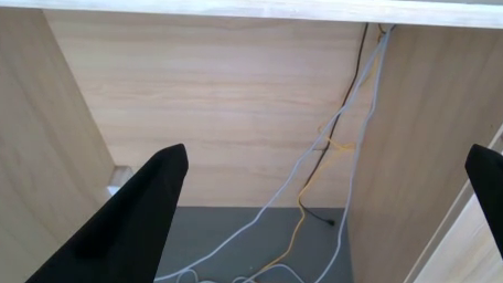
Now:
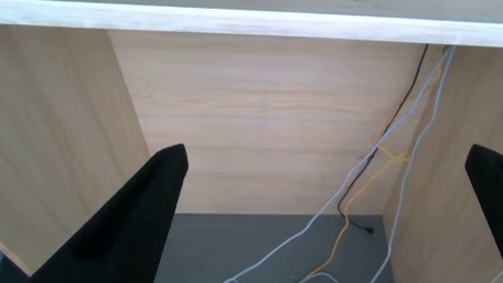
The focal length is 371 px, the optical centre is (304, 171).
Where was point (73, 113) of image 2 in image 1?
[2, 100]
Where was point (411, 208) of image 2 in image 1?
[363, 199]
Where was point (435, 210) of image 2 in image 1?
[378, 200]
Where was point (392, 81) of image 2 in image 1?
[335, 71]
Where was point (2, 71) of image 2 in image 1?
out of view
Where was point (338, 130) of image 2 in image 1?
[288, 122]
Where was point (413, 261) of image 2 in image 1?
[364, 252]
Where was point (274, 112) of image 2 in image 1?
[222, 103]
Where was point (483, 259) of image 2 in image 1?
[408, 246]
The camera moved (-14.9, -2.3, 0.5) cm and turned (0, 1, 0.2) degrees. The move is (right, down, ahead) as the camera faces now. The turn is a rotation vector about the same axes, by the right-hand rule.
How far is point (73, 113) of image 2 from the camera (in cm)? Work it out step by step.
In image 1: (2, 100)
Lens distortion: small
Without the rotation = (2, 100) rotated by (0, -1, -0.2) degrees = (-9, 100)
Parallax in x = -9 − 73 = -82 px
Pixels from centre = -9 − 304 = -313 px
Depth = (focal length × move right − pixels from centre × move ahead) ÷ parallax = (371 × (-14.9) − (-313) × 0.5) ÷ (-82) = (-5527.9 − (-156.5)) ÷ (-82) = -5371.4 ÷ (-82) = 65.5 cm
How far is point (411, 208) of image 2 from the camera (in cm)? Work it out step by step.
In image 1: (363, 199)
Lens distortion: small
Without the rotation = (363, 199) rotated by (0, -1, -0.2) degrees = (356, 199)
Parallax in x = 356 − 411 = -55 px
Pixels from centre = 356 − 304 = 52 px
Depth = (focal length × move right − pixels from centre × move ahead) ÷ parallax = (371 × (-14.9) − 52 × 0.5) ÷ (-55) = (-5527.9 − 26) ÷ (-55) = -5553.9 ÷ (-55) = 101.0 cm
